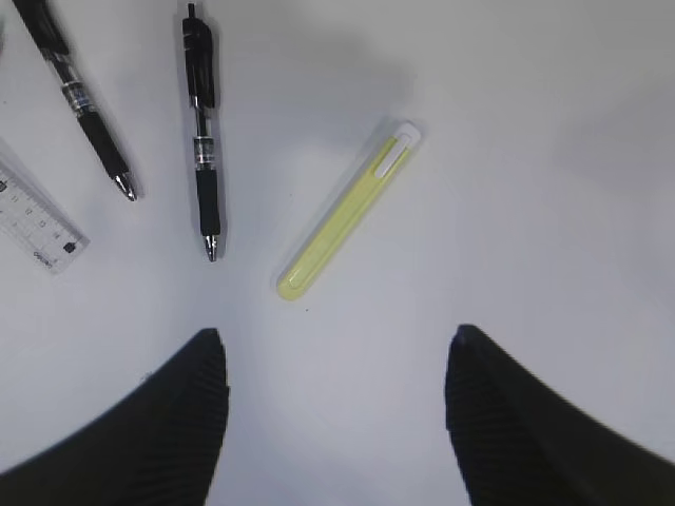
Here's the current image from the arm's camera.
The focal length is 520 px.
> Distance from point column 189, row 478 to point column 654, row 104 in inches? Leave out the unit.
13.3
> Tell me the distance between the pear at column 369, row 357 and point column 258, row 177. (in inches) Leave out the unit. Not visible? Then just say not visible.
not visible
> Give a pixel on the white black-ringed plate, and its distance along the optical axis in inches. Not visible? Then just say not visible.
not visible
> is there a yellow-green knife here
Yes
